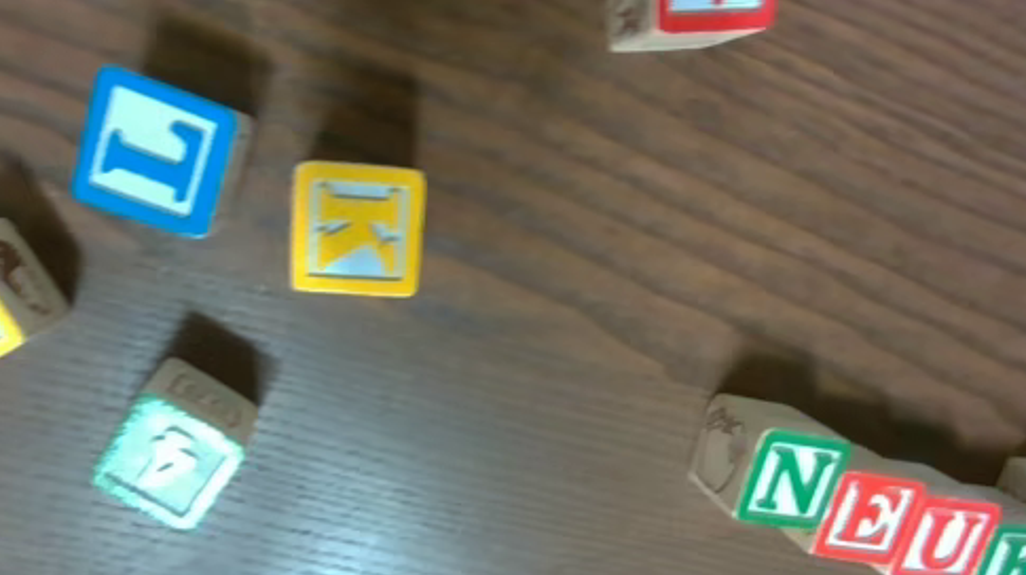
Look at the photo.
[INFO] the blue cube located at 153,153 / the green cube located at 174,453 distance: 7 cm
[INFO] grip width for the blue cube located at 153,153: 3 cm
